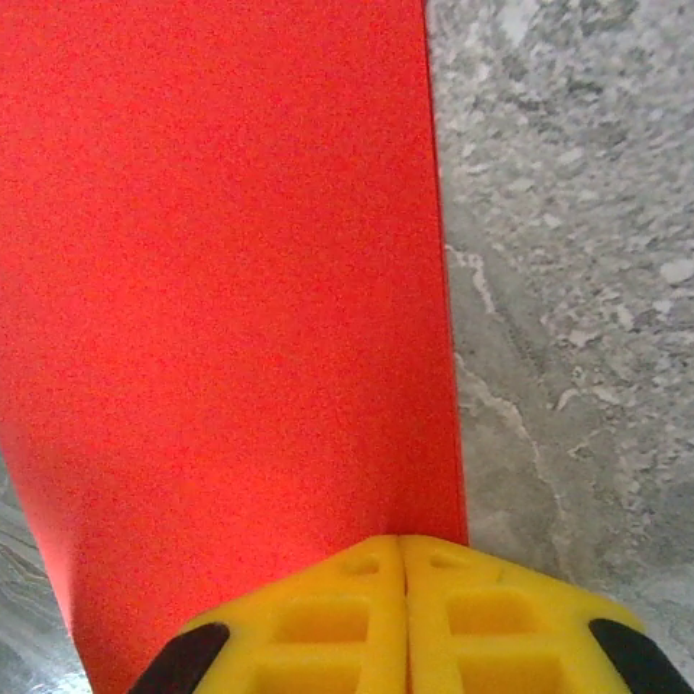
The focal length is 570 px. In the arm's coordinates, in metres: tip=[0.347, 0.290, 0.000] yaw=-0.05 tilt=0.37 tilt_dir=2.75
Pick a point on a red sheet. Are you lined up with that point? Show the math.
Red sheet: at (193, 263)
Going straight down, the gripper lands at: (411, 561)
Offset right in the picture ≈ -0.035 m
Offset up in the picture ≈ 0.048 m
Picture right, in the arm's axes = (cos(yaw), sin(yaw)) = (cos(-0.05), sin(-0.05)) = (0.999, -0.050)
Picture up, in the arm's axes = (-sin(yaw), cos(yaw)) = (0.050, 0.999)
Move = offset right * picture right + offset up * picture up = -0.035 * (0.999, -0.050) + 0.048 * (0.050, 0.999) = (-0.033, 0.050) m
Goal = tip + move = (0.347, 0.290) + (-0.033, 0.050) = (0.314, 0.340) m
Distance to move = sqrt((-0.033)^2 + 0.050^2) = 0.060 m
Lined up (within 0.02 m)? 0.060 >= 0.02, so no
